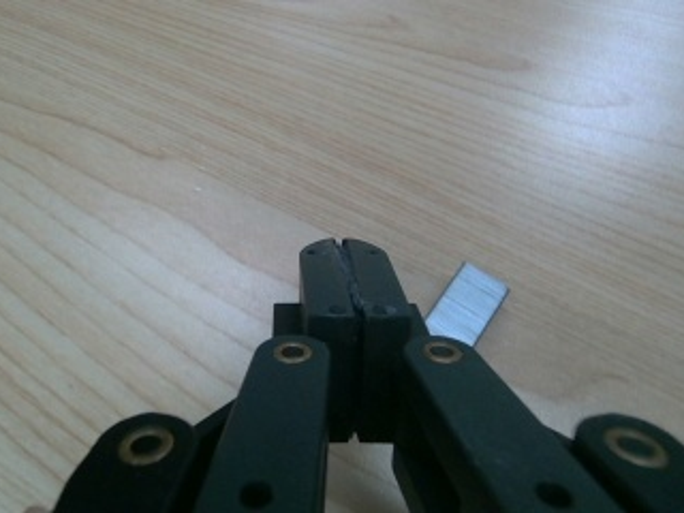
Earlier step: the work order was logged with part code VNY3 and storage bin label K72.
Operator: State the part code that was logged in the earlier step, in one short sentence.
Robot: The part code logged was VNY3.
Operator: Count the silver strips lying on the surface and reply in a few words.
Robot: One silver strip
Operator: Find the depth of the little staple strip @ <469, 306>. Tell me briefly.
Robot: The range from the camera to the little staple strip @ <469, 306> is 114 mm.
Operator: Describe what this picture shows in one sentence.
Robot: A black two-fingered gripper with its jaws closed is above a light wood-grain surface, with a small silver strip lying just to the right of the fingertips.
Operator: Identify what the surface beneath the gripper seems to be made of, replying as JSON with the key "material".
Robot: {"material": "wood or wood-look laminate"}
